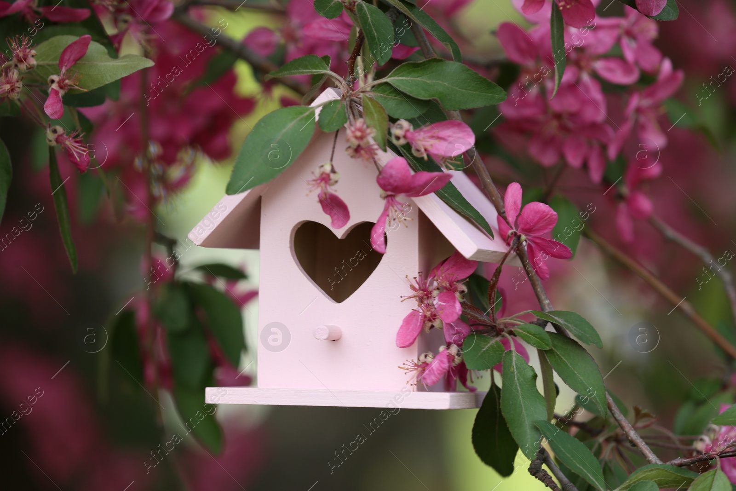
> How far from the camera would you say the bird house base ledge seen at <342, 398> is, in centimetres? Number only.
48.4
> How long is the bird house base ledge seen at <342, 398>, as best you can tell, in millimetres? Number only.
127
